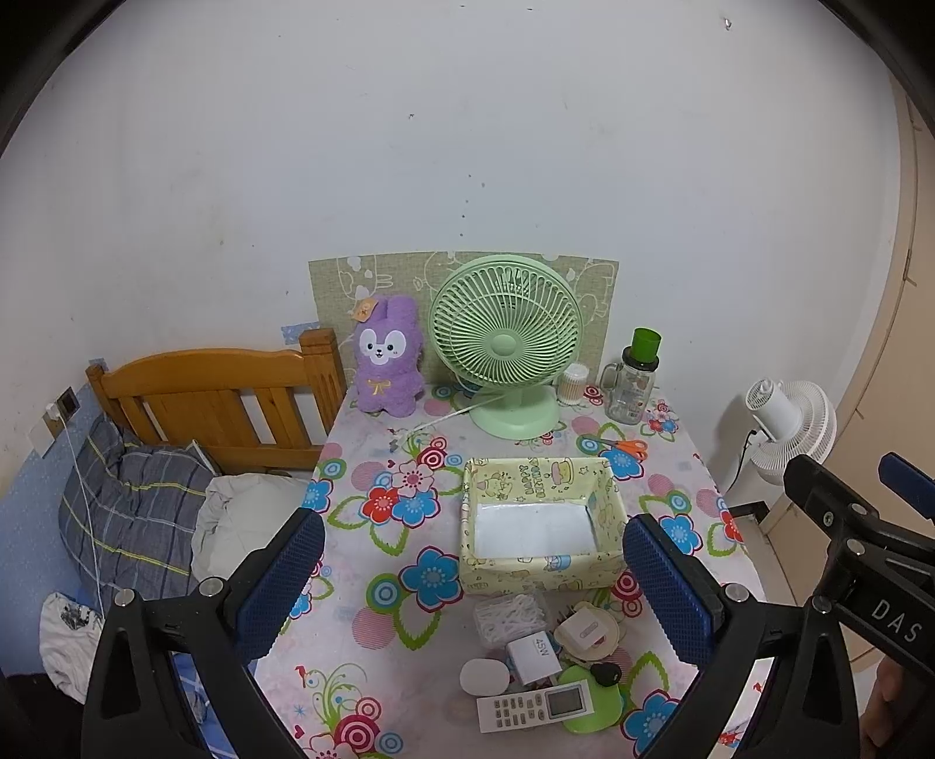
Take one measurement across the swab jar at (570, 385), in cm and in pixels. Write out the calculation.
Actual size: about 8.9 cm
Endpoints: (564, 404), (578, 363)
Apparent size = sqrt((578 - 564)^2 + (404 - 363)^2) = 43 px
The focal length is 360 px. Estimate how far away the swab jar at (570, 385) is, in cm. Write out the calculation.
Distance = focal length * actual size / apparent size = 360 * 8.9 / 43 = 74.5 cm
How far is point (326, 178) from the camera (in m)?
0.50
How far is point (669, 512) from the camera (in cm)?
49.8
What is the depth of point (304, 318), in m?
0.67
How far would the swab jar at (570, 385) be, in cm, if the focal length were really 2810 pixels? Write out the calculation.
Distance = focal length * actual size / apparent size = 2810 * 8.9 / 43 = 581.6 cm
